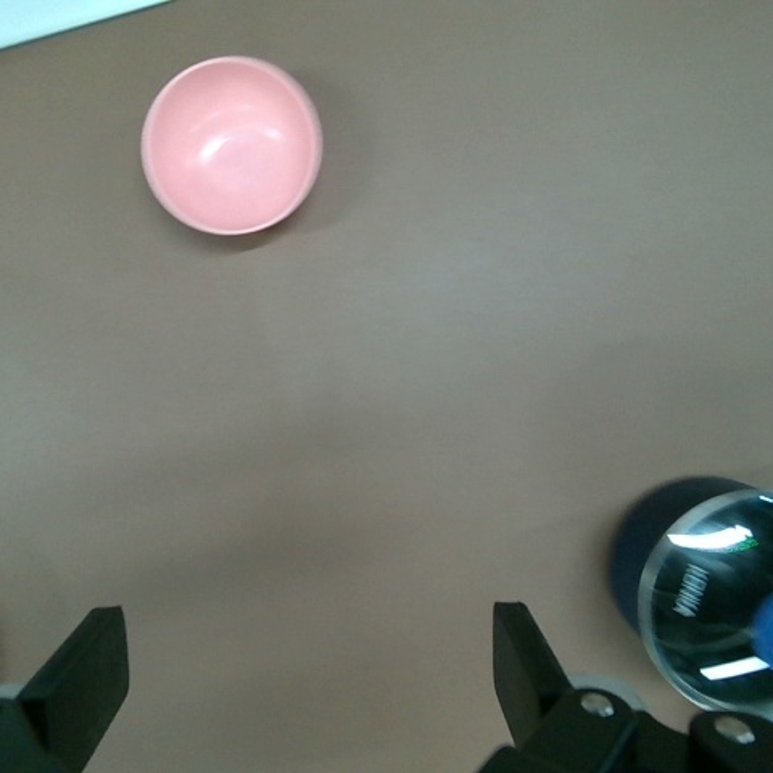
The pink plate at (231, 140): how far in front of the fingers, along the direction the hand points? I need it in centimetres. A rough figure will do. -> 37 cm.
Which side of the fingers is the pink plate at (231, 140) on, and how far over? I need it in centimetres. A rough figure will do. -> 8 cm left.
